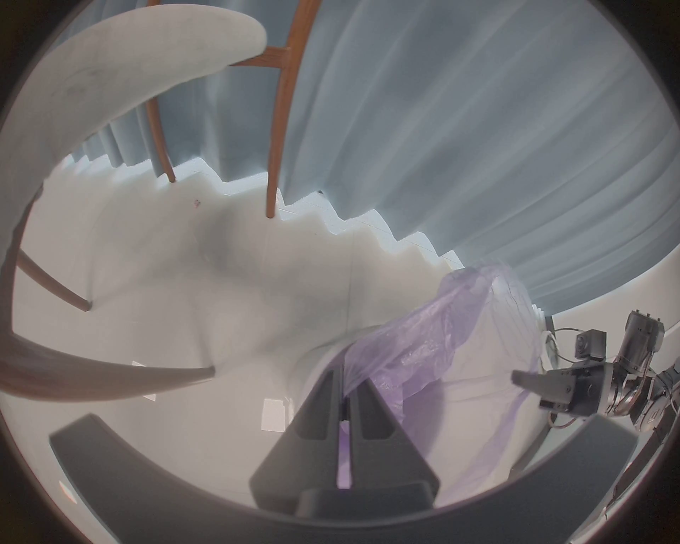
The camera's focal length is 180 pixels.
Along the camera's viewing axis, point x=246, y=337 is 14 inches out.
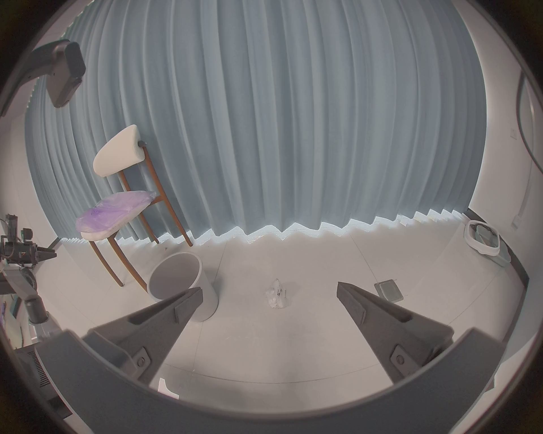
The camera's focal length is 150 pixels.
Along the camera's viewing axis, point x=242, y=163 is 28 inches out.
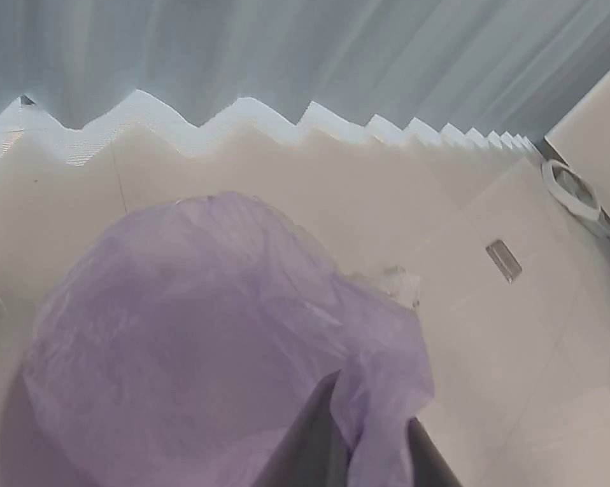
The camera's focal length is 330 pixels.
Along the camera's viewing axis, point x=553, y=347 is 28 inches out.
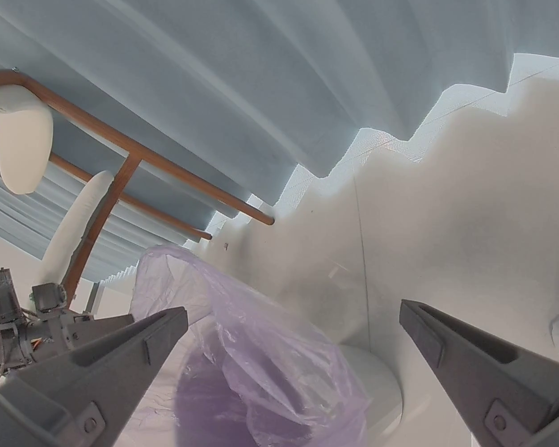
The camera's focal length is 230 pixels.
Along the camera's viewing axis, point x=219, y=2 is 10 inches out.
